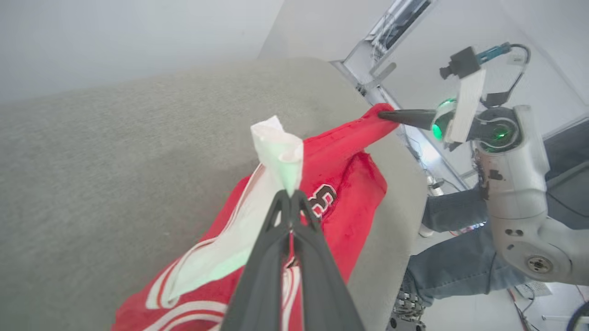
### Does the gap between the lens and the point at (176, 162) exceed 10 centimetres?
yep

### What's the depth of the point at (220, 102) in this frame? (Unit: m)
0.343 metres

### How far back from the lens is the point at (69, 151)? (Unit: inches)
8.6 inches

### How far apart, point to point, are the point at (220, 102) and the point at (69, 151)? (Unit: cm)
18.7 centimetres

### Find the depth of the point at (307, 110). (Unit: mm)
434 millimetres

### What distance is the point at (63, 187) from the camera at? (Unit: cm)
20.0 centimetres

